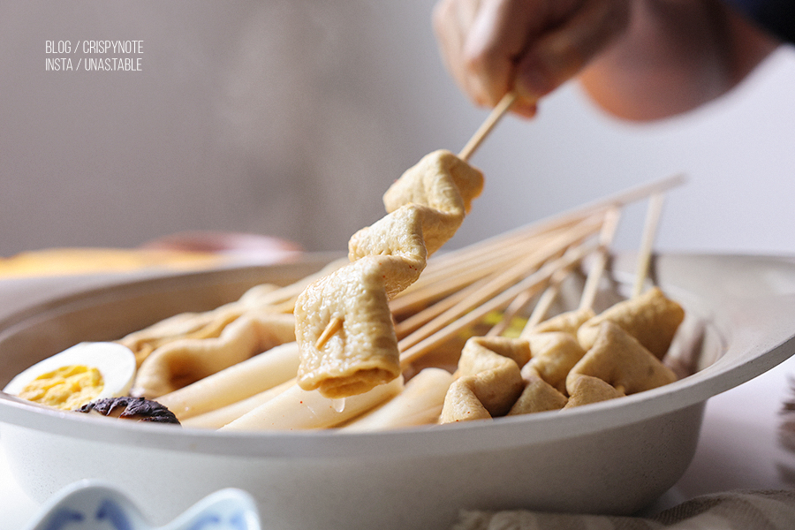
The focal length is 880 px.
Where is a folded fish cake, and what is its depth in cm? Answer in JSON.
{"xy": [378, 277], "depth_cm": 29.8}
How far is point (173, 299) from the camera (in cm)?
52.8
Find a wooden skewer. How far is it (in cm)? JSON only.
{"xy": [462, 156], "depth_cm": 39.8}
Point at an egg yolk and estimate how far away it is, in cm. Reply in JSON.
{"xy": [64, 387], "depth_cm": 39.9}
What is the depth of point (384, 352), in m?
0.285
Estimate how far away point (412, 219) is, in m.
0.323
